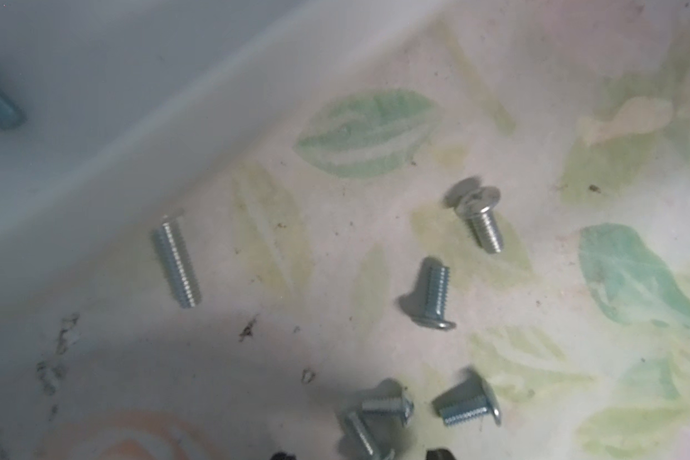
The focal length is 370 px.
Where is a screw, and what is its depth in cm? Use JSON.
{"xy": [479, 200], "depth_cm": 10.1}
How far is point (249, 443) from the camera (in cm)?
10.1
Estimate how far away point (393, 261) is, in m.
0.102
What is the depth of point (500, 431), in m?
0.113
